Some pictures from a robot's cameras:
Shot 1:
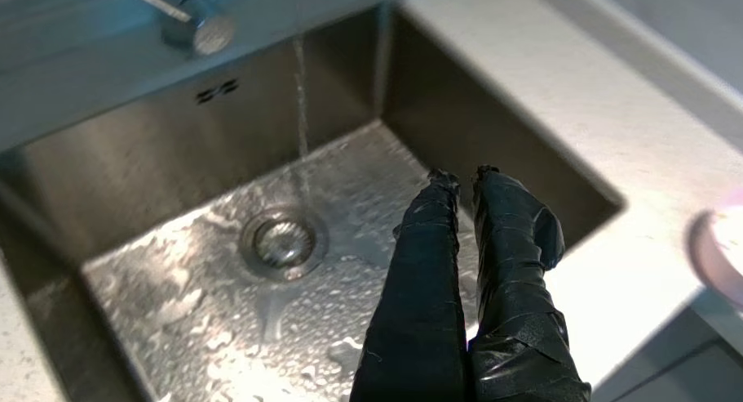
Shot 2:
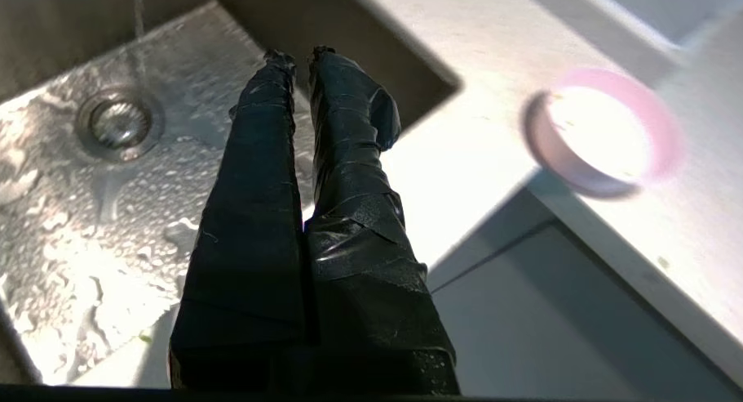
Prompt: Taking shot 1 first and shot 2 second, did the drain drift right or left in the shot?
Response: left

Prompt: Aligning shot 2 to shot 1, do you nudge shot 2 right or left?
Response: right

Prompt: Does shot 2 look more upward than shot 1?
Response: no

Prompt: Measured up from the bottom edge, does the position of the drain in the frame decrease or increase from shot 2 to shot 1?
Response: decrease

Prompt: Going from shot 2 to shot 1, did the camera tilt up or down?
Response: up

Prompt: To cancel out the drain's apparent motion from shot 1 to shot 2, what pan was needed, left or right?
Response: left

